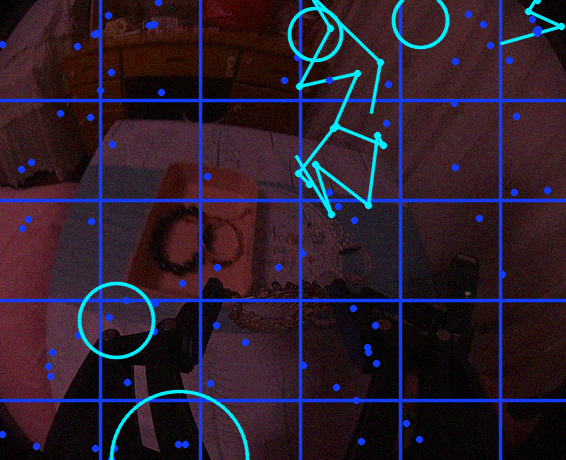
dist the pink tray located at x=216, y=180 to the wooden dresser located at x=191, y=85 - 86.9 cm
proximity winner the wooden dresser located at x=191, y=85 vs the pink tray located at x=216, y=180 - The pink tray
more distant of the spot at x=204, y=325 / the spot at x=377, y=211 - The spot at x=377, y=211
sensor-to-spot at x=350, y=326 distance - 8.2 cm
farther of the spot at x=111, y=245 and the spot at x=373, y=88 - The spot at x=373, y=88
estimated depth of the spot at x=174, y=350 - 6.6 cm
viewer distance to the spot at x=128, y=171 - 29.3 cm
